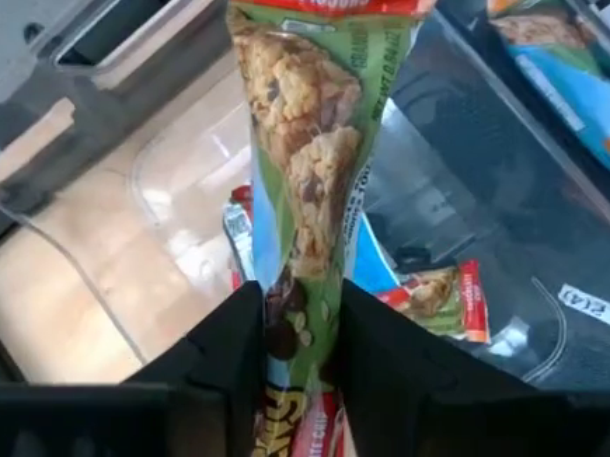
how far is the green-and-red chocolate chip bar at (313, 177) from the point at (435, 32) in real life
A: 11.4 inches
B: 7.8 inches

B

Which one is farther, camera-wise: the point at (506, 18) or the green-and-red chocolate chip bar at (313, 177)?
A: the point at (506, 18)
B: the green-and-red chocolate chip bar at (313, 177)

A

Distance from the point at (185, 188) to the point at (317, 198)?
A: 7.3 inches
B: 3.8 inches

A

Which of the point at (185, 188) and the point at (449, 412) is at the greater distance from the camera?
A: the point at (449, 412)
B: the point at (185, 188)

B

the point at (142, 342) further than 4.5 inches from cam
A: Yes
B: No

A

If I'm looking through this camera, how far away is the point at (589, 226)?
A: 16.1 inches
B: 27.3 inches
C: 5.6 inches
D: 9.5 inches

D

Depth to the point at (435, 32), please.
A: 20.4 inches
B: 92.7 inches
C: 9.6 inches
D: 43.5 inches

C

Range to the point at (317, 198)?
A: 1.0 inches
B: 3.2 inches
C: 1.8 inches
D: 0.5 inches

B

